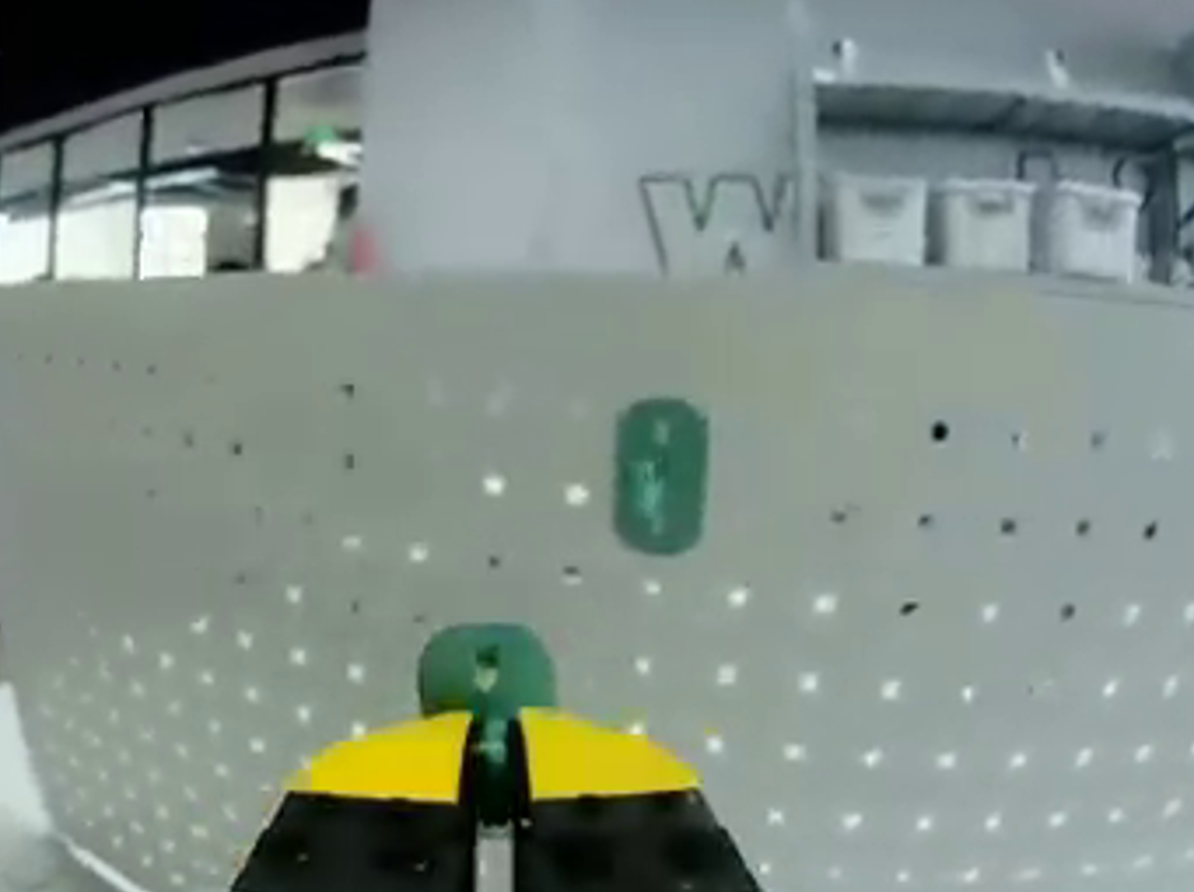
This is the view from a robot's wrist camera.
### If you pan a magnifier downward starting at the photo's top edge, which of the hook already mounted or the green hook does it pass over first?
The hook already mounted

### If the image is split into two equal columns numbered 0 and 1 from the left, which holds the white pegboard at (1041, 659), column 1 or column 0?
Column 1

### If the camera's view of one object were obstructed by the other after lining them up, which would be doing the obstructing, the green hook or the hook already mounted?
The green hook

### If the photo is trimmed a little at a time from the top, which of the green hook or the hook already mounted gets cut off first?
The hook already mounted

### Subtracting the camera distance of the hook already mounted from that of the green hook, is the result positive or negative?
Negative

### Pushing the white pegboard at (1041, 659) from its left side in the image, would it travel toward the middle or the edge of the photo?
The edge

